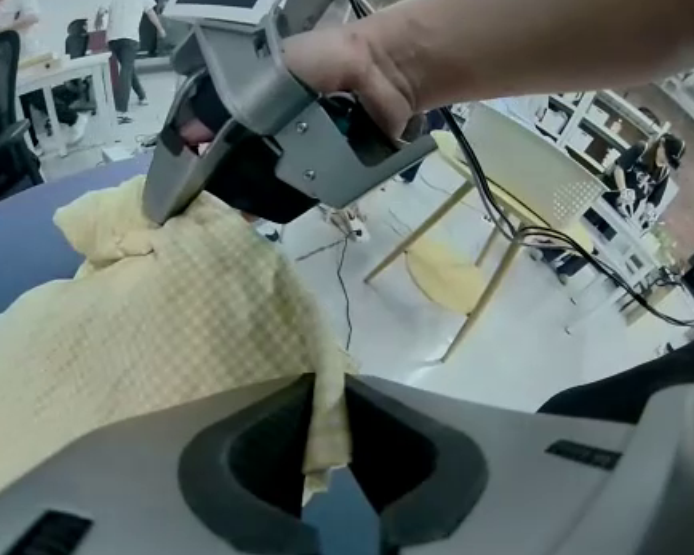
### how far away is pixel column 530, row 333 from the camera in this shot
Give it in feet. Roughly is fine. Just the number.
5

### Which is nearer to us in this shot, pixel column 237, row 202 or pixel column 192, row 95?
pixel column 192, row 95

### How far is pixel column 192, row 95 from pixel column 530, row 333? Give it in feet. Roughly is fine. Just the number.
6

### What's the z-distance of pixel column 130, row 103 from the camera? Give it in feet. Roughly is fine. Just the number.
6

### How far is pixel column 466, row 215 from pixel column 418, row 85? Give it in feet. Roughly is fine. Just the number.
7

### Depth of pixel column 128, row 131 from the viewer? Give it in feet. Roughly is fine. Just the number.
5

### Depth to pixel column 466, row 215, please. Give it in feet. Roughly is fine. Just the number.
7

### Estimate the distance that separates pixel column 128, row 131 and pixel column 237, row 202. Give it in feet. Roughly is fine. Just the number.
9

